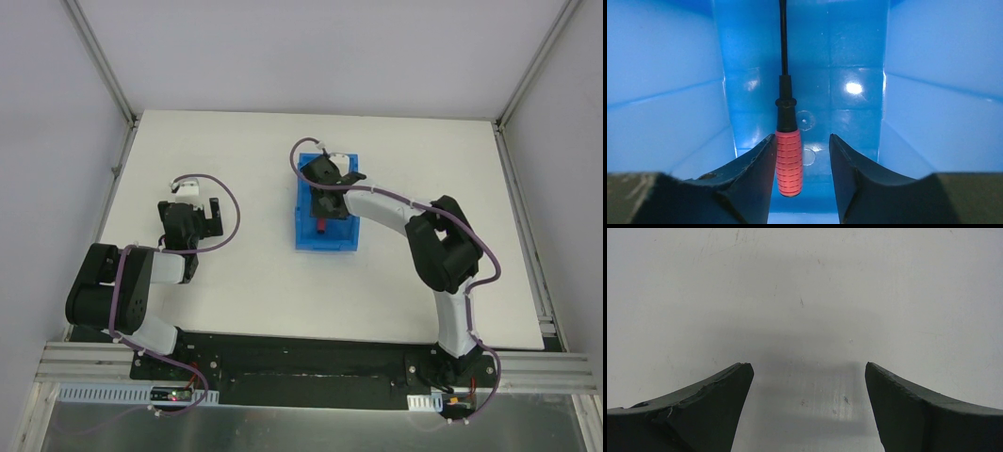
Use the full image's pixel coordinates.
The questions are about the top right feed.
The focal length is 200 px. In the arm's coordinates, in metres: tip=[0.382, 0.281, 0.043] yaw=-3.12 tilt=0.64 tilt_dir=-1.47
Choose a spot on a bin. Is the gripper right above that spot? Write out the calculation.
Bin: pixel (663, 84)
Spot straight below the gripper: (805, 129)
Offset right in the picture ~ -0.064 m
Offset up in the picture ~ 0.044 m
Picture right, in the arm's axes = (cos(yaw), sin(yaw)) = (cos(-3.12), sin(-3.12)) = (-1.000, -0.022)
Picture up, in the arm's axes = (-sin(yaw), cos(yaw)) = (0.022, -1.000)
Move = offset right * picture right + offset up * picture up = -0.064 * (-1.000, -0.022) + 0.044 * (0.022, -1.000) = (0.065, -0.043) m
Goal = tip + move = (0.382, 0.281) + (0.065, -0.043) = (0.447, 0.238) m
Length of the move = sqrt(0.065**2 + (-0.043)**2) = 0.078 m
Lined up (within 0.02 m)? 0.078 >= 0.02, so no
